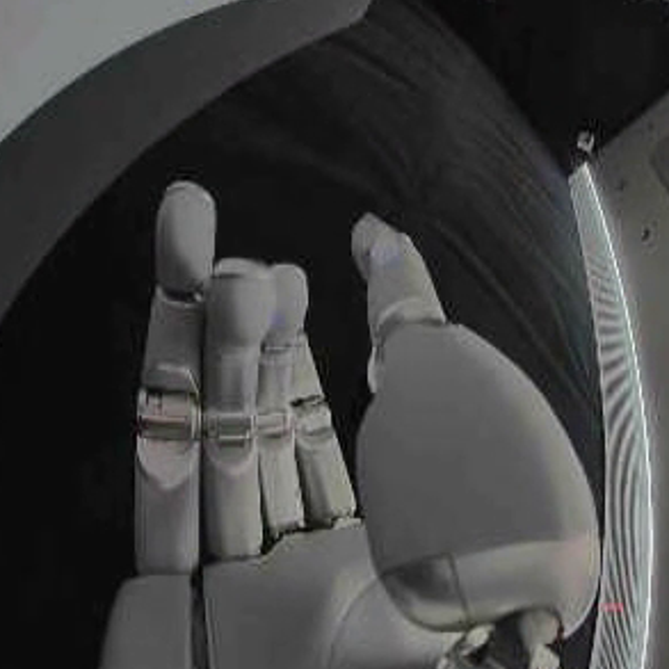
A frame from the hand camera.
(1) Which is further into the scene, the spot at (469,224) or the spot at (99,174)?
Solution: the spot at (469,224)
(2) Can you estimate how far the spot at (535,87) is from the spot at (318,28), in inches? Round it. Say it as you would aloud.
Solution: one hundred nine inches
(3) Can you tell if the spot at (318,28) is closer to the camera than the spot at (535,87)?
Solution: yes
